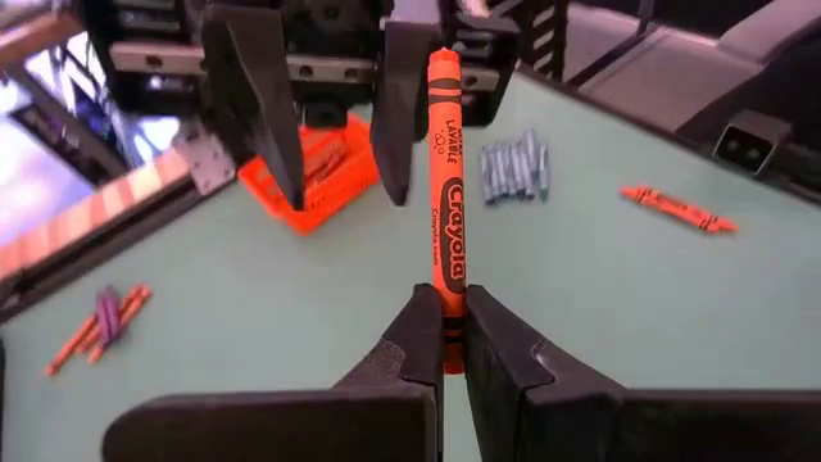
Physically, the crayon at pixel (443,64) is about 7.8 centimeters in length.
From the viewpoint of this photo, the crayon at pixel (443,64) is 10.2 centimeters away.
